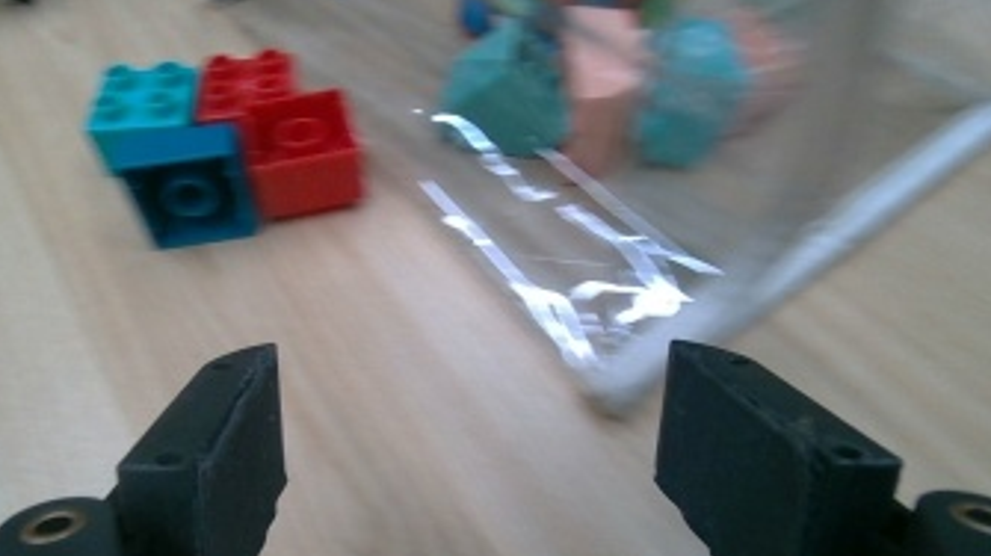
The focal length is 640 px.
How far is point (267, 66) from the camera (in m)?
0.208
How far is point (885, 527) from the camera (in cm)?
6.9
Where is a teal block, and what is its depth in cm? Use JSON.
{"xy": [143, 102], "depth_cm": 19.9}
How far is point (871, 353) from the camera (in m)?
0.166
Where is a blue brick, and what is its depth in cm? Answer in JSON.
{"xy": [178, 164], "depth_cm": 17.0}
